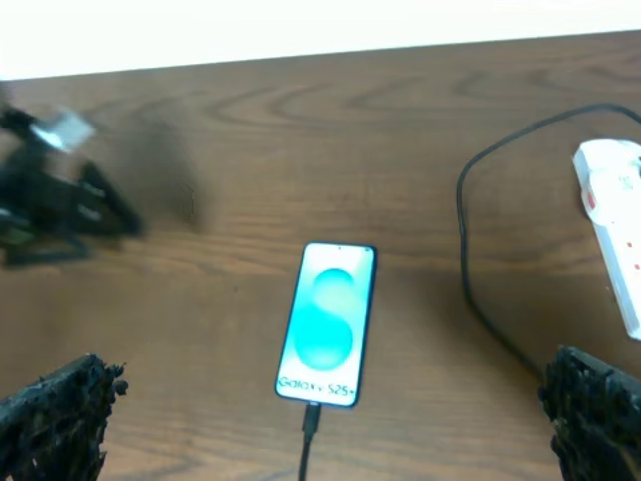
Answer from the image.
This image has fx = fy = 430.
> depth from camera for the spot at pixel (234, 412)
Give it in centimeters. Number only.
39.4
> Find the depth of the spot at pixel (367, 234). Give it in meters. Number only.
0.465
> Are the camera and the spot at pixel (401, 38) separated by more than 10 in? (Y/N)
Y.
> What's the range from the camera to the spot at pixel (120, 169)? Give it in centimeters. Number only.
58.0
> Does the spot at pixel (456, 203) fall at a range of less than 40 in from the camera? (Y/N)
Y.
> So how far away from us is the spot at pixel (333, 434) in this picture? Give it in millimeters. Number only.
370
